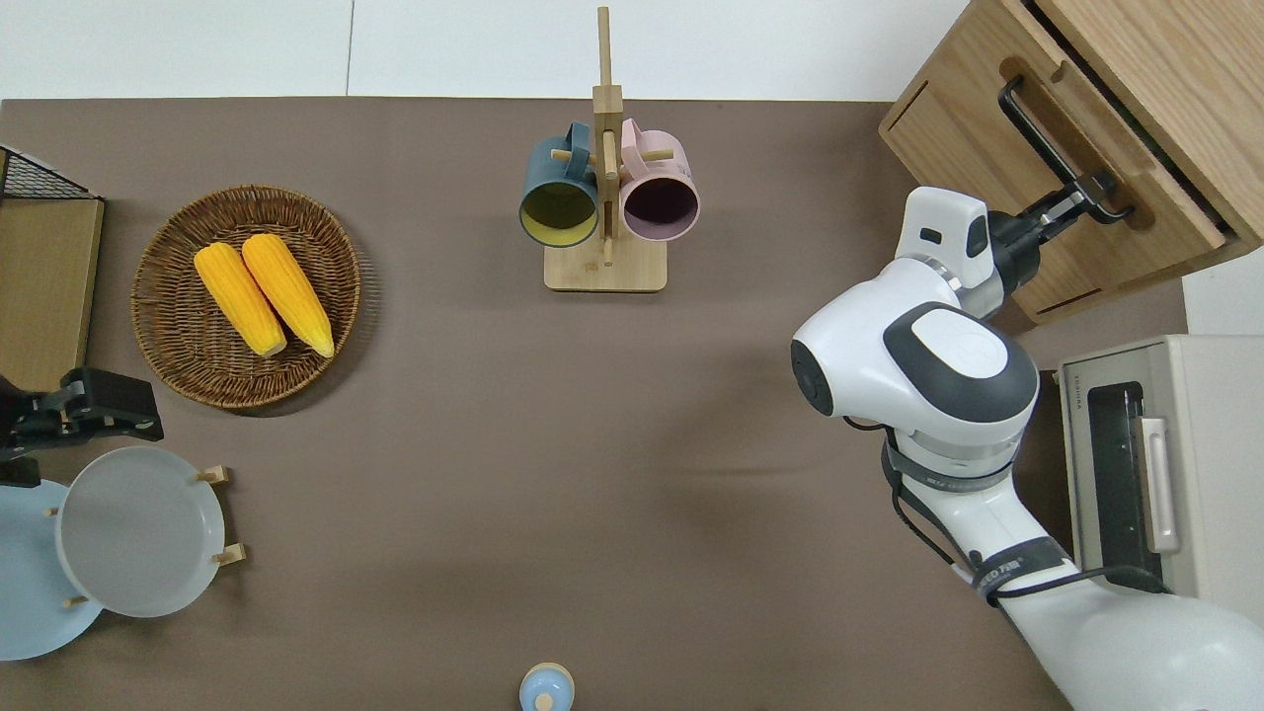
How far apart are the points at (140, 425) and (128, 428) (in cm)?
1.6
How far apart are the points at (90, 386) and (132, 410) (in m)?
0.033
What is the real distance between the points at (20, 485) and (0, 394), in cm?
14.1
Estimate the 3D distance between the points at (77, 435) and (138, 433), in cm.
4.4
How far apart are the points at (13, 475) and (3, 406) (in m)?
0.130
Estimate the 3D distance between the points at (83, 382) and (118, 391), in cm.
2.5
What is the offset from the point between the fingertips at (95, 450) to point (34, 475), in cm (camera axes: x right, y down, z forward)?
-3.8, 1.7, -1.0
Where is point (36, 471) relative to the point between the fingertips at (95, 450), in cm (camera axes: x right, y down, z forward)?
-3.9, 1.5, -0.6
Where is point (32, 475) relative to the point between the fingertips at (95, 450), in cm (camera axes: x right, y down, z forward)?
-3.8, 1.7, -1.1
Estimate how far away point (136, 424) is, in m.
0.489
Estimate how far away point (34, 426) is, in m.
0.426
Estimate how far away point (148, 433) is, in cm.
50.7
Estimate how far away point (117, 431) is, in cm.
47.5
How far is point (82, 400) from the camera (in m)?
0.425
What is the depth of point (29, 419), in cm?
41.8
